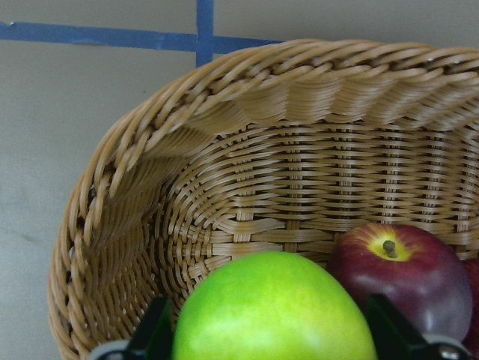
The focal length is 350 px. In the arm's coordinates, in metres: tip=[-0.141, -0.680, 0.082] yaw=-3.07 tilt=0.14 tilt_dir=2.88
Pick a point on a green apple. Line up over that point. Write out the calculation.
Green apple: at (272, 305)
Where the gripper would land: (245, 253)
Error right in the image: about -0.004 m
Error up in the image: about 0.016 m (measured parallel to the ground, though from here the point appears below the landing spot)
Image right, in the arm's axes = (cos(yaw), sin(yaw)) = (cos(-3.07), sin(-3.07)) = (-0.997, -0.072)
Image up, in the arm's axes = (-sin(yaw), cos(yaw)) = (0.072, -0.997)
Move = error right * image right + error up * image up = -0.004 * (-0.997, -0.072) + 0.016 * (0.072, -0.997) = (0.005, -0.016) m
Target = tip + move = (-0.141, -0.680) + (0.005, -0.016) = (-0.136, -0.696) m
Length of the move = sqrt(0.005^2 + (-0.016)^2) = 0.017 m
Lined up to begin with (within 0.02 m)? 0.017 < 0.02, so yes
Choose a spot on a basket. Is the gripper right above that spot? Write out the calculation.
Basket: at (288, 144)
Where the gripper would land: (245, 253)
Error right in the image: about 0.028 m
Error up in the image: about 0.070 m
Image right, in the arm's axes = (cos(yaw), sin(yaw)) = (cos(-3.07), sin(-3.07)) = (-0.997, -0.072)
Image up, in the arm's axes = (-sin(yaw), cos(yaw)) = (0.072, -0.997)
Move = error right * image right + error up * image up = 0.028 * (-0.997, -0.072) + 0.070 * (0.072, -0.997) = (-0.023, -0.072) m
Target = tip + move = (-0.141, -0.680) + (-0.023, -0.072) = (-0.164, -0.752) m
Length of the move = sqrt((-0.023)^2 + (-0.072)^2) = 0.076 m
Lined up (within 0.02 m)? 0.076 >= 0.02, so no
